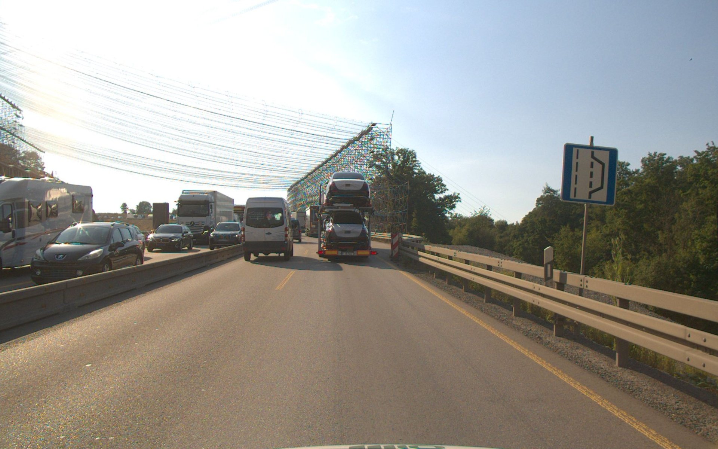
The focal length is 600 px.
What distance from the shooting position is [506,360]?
276 inches

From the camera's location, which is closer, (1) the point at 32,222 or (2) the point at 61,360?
(2) the point at 61,360

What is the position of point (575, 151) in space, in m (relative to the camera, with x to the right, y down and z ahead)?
(3.11, -0.98, 8.93)

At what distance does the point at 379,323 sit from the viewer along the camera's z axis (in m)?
9.66

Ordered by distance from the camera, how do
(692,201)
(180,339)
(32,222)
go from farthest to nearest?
(692,201), (32,222), (180,339)

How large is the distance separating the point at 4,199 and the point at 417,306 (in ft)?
39.3

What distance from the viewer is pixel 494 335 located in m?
8.64

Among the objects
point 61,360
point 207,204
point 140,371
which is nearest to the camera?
point 140,371

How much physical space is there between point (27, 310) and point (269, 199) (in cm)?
1599

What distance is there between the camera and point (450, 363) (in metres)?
6.89

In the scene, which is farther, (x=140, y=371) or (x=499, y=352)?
(x=499, y=352)

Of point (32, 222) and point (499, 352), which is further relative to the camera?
point (32, 222)

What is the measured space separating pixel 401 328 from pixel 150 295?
265 inches

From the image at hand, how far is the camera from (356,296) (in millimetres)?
13385

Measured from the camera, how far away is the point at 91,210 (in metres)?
21.9

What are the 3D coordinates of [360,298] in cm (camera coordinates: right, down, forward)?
(-9, 158, 1302)

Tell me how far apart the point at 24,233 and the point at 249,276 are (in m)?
6.42

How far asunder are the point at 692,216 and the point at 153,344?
81.7m

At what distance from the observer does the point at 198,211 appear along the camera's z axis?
1831 inches

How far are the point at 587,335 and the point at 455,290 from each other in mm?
5578

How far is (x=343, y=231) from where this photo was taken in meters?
25.2

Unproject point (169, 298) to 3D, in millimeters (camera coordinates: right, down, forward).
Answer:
(-4159, 1563, 12867)

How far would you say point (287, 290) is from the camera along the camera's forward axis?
47.0 feet
